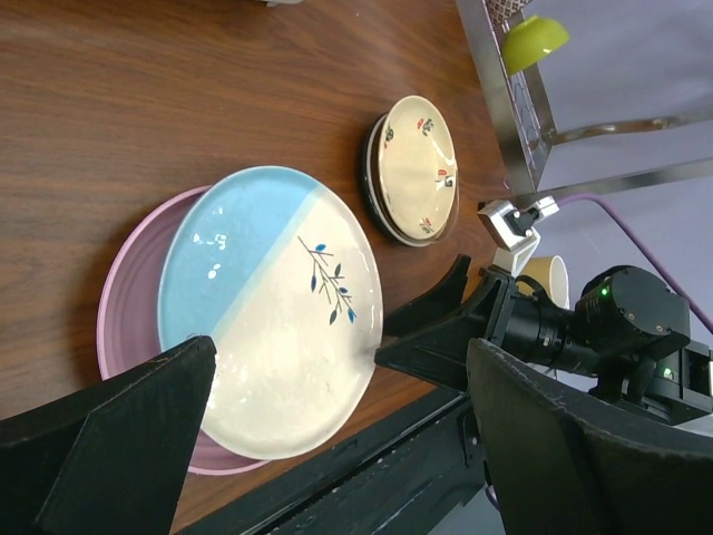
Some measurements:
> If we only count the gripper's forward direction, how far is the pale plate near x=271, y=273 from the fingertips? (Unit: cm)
12.5
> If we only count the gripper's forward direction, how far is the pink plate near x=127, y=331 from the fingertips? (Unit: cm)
6.3
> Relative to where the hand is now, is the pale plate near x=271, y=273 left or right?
left
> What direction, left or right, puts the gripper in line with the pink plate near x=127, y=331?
left
